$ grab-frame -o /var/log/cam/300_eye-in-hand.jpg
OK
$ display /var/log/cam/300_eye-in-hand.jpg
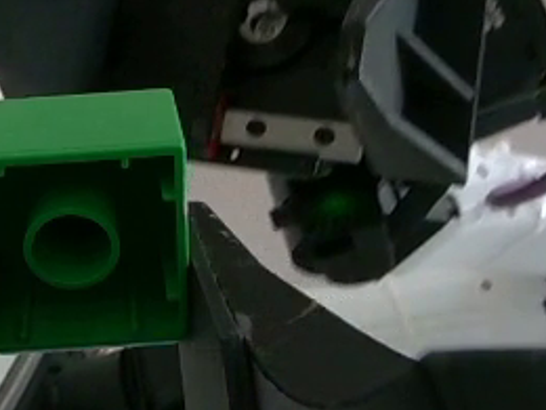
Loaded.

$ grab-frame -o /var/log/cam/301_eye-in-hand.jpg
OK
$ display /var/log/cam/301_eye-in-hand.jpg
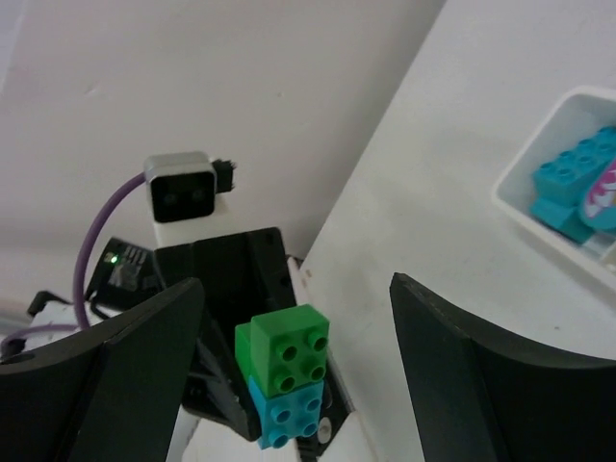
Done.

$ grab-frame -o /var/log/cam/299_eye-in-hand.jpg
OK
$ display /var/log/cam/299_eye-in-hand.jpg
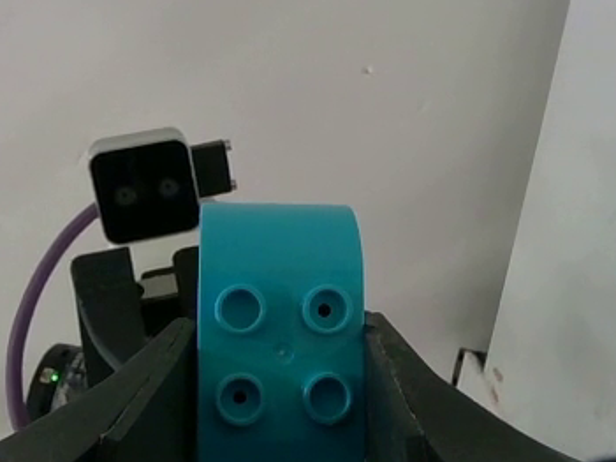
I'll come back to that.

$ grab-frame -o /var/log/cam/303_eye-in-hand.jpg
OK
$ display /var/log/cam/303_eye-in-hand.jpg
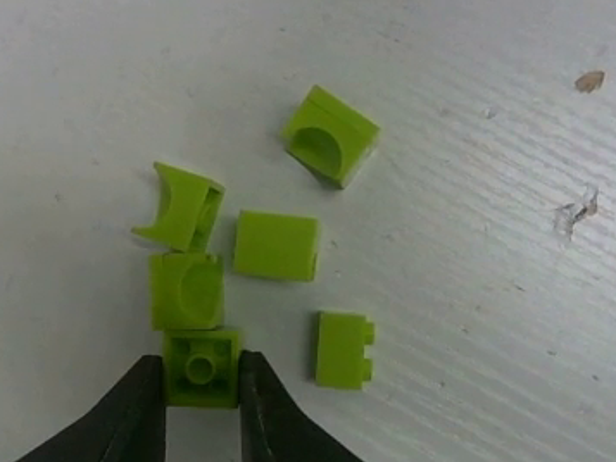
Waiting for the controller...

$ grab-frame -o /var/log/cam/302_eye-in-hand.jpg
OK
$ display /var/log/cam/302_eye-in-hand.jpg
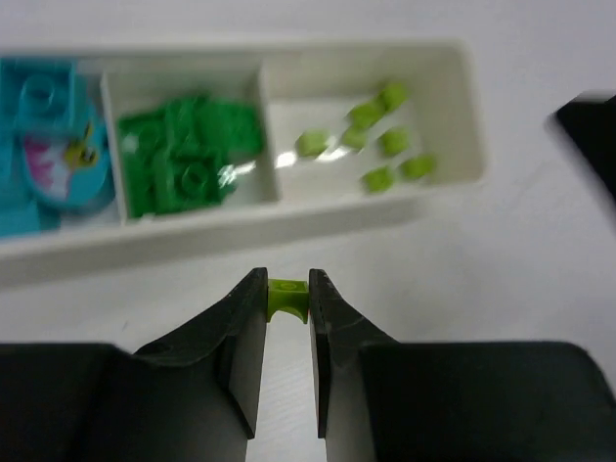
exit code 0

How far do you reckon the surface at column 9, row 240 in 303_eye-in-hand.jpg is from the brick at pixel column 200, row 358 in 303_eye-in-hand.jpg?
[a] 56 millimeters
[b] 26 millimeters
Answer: [a]
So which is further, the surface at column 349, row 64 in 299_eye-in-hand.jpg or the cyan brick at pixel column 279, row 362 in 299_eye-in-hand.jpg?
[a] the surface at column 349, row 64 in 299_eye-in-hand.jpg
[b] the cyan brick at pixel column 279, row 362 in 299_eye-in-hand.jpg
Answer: [a]
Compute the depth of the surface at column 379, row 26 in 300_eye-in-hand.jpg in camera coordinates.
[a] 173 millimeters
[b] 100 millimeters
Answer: [a]
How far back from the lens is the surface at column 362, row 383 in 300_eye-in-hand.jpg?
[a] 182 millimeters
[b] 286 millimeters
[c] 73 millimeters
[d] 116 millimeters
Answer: [c]
